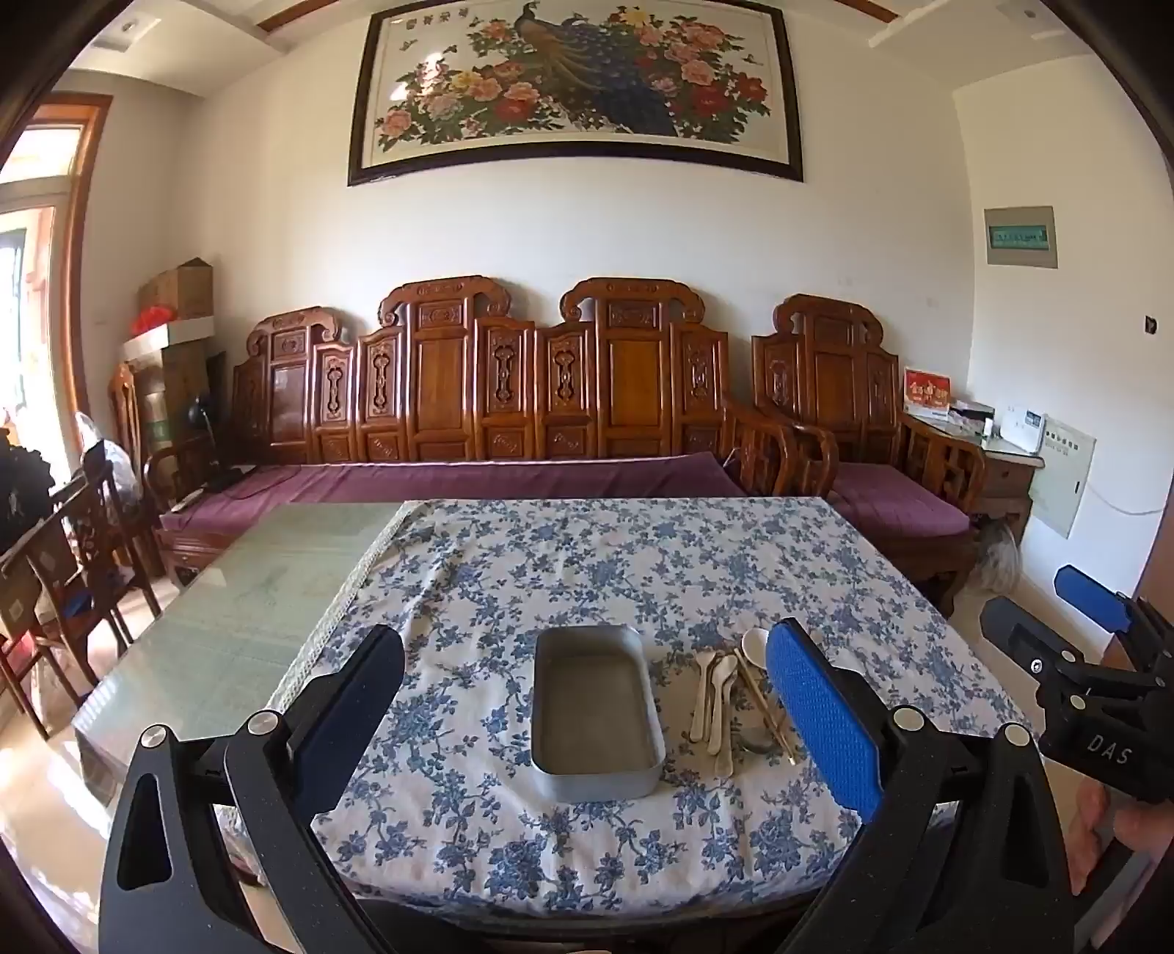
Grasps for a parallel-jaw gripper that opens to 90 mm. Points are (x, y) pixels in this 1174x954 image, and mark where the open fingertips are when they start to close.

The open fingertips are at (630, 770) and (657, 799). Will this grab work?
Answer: Yes

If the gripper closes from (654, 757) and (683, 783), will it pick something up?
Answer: No

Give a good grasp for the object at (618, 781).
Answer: [[582, 816], [603, 767]]

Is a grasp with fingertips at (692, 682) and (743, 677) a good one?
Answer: Yes

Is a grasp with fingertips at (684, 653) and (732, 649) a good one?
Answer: No

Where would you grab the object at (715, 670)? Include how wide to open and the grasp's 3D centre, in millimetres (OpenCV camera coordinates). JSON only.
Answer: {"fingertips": [[702, 701], [739, 698]], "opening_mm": 45, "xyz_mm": [156, 232, 471]}

